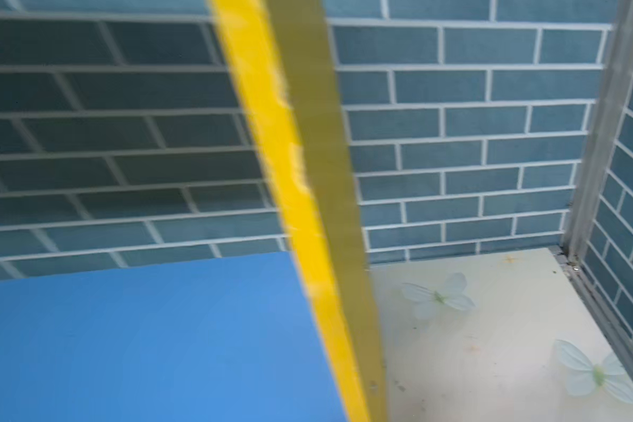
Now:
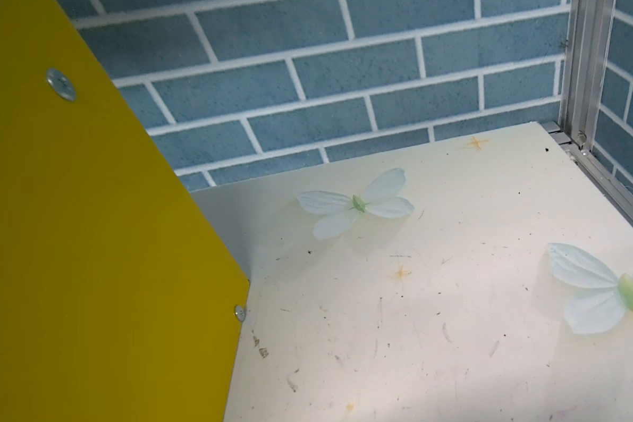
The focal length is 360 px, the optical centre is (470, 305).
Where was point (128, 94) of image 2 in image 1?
hidden
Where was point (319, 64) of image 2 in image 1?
[419, 205]
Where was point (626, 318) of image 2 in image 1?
[596, 389]
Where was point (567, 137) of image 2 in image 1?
[566, 258]
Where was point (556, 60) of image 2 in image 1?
[563, 212]
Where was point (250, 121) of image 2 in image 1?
[368, 231]
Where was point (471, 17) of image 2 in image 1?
[515, 188]
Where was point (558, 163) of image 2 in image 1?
[560, 283]
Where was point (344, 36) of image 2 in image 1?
[438, 193]
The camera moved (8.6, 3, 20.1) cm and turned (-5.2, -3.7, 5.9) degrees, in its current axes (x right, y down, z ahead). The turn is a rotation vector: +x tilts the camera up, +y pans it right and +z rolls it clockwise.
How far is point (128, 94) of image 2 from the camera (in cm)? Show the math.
In image 1: hidden, so can't triangulate
Depth ≈ 32.6 cm
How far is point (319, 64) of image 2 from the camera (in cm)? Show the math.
In image 1: (419, 205)
Lens distortion: small, but non-square pixels can throw off triangulation
Depth ≈ 34.6 cm
